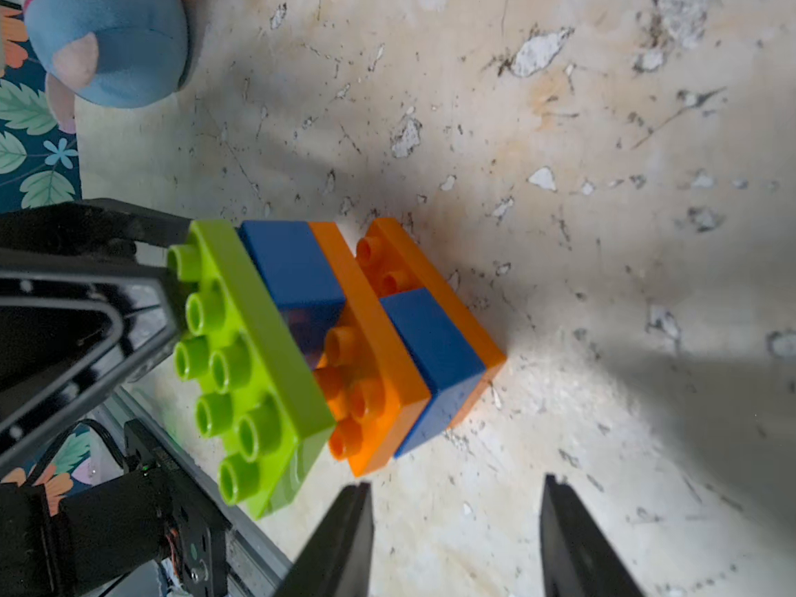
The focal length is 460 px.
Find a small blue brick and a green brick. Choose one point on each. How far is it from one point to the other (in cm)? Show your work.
Small blue brick: at (450, 367), depth ≈ 11.9 cm
Green brick: at (262, 407), depth ≈ 9.3 cm
Offset across the image ≈ 3.9 cm
Depth offset = 11.9 − 9.3 = 2.6 cm
Distance = √(offset across the image² + depth offset²) = √(3.9² + 2.6²) = 4.7 cm
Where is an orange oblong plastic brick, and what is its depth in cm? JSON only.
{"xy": [376, 396], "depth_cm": 10.7}
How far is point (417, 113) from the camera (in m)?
0.15
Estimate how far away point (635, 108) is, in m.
0.11
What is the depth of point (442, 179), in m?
0.14
